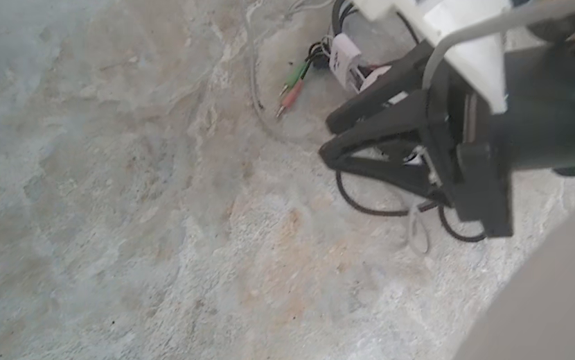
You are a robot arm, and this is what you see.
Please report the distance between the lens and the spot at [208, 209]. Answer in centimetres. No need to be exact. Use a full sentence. From where the picture was taken, the spot at [208, 209] is about 45 centimetres away.
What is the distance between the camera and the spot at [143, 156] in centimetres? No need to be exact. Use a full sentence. The z-distance from the camera to the spot at [143, 156] is 46 centimetres.
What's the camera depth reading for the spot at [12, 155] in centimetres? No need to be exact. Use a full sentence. The distance between the lens and the spot at [12, 155] is 46 centimetres.
